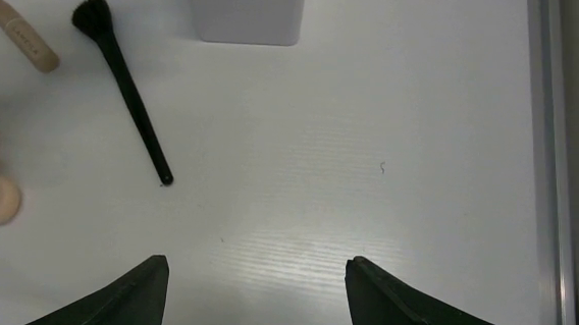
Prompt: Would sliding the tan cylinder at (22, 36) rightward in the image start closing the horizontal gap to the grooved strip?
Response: yes

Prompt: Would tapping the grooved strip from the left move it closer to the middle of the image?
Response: no

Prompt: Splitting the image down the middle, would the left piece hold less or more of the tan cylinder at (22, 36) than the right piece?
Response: more

